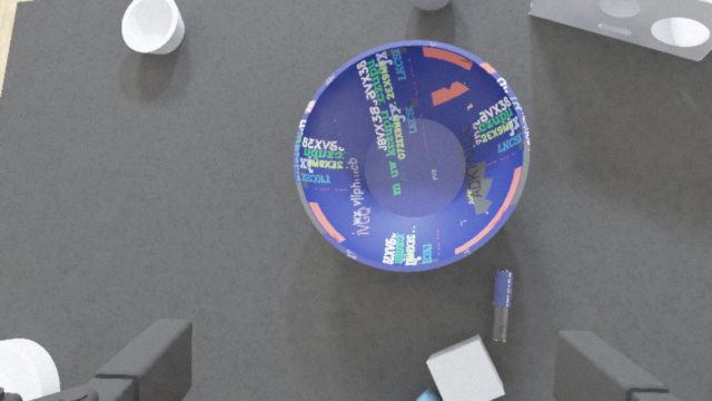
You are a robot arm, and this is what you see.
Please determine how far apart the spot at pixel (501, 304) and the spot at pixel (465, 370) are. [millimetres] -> 48 mm.
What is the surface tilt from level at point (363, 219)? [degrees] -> 48°.
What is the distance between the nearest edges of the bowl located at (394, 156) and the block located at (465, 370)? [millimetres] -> 52 mm.
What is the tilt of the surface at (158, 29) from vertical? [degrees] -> 90°.
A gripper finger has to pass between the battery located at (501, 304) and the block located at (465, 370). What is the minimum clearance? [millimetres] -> 6 mm.
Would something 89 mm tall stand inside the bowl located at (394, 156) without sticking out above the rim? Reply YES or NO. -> NO.
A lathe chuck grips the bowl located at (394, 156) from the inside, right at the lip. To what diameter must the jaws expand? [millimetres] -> 140 mm.
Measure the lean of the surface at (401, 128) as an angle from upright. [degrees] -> 90°.
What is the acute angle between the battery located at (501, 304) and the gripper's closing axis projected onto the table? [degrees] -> 85°.
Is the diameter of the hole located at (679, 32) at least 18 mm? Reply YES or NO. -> YES.
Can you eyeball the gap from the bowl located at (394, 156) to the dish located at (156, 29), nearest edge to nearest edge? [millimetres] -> 153 mm.
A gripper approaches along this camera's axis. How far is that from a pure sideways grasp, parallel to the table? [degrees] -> 74°.
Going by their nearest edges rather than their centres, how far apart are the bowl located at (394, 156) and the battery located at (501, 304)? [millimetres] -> 34 mm.
